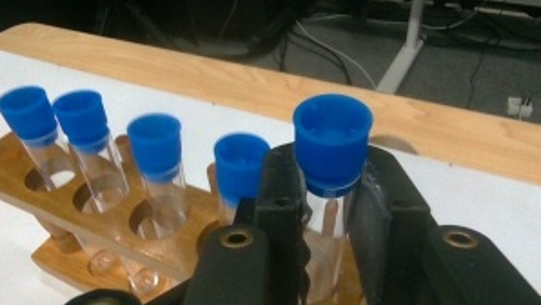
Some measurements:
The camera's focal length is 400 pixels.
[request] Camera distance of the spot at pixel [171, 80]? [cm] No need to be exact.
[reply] Somewhere near 43 centimetres.
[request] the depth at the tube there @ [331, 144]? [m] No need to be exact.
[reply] Roughly 0.07 metres.
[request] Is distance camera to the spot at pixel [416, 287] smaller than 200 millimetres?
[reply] Yes.
